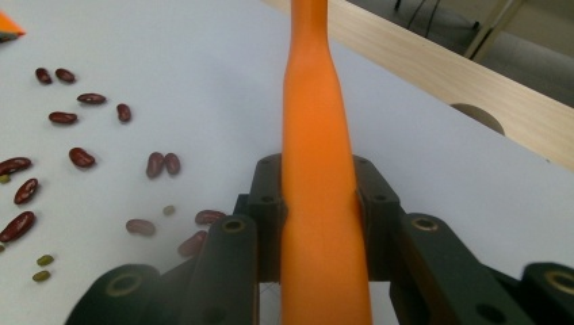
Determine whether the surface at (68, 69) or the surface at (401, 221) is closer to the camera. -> The surface at (401, 221).
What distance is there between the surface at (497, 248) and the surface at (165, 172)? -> 0.182 m.
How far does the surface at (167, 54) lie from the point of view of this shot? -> 0.224 m.
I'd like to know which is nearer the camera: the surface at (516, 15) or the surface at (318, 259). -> The surface at (318, 259).
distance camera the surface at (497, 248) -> 0.152 m.
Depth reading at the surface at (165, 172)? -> 0.165 m.
